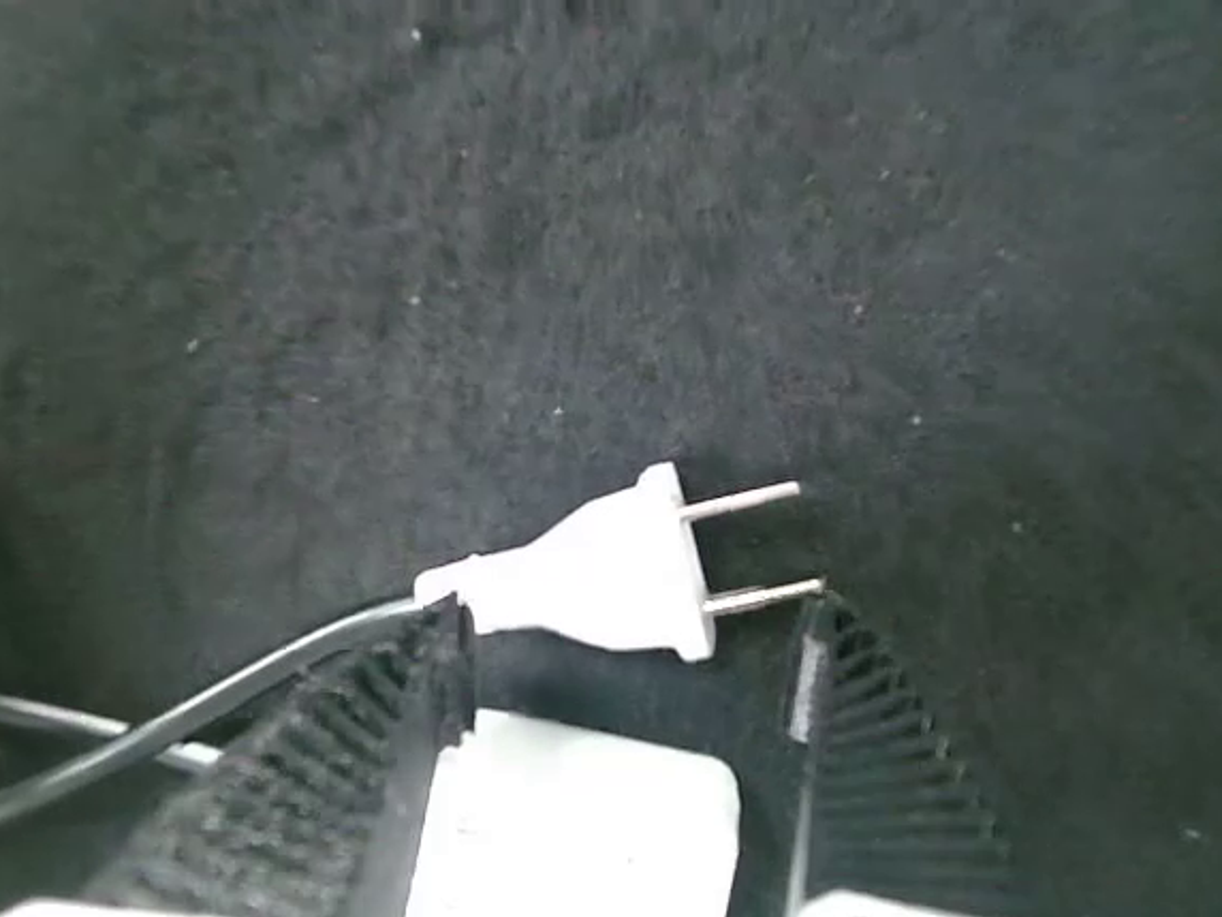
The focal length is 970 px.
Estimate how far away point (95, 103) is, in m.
0.135
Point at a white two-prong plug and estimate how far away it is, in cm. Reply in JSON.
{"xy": [590, 578], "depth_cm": 12.6}
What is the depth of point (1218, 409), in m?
0.120
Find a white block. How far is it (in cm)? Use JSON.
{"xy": [573, 856], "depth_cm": 13.2}
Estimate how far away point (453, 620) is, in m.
0.120
